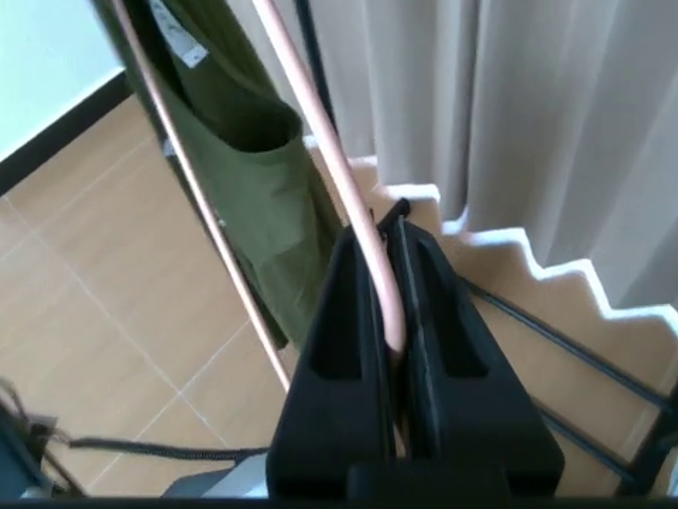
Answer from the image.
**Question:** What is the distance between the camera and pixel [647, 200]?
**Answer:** 77.0 cm

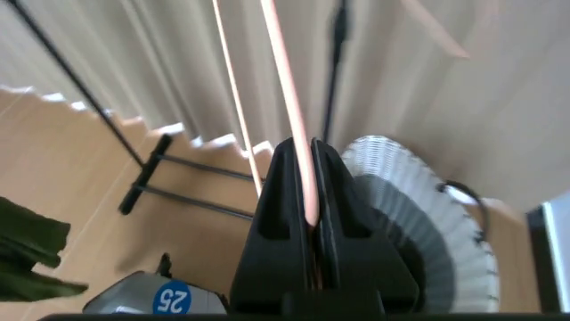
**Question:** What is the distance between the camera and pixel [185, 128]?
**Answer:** 123.5 cm

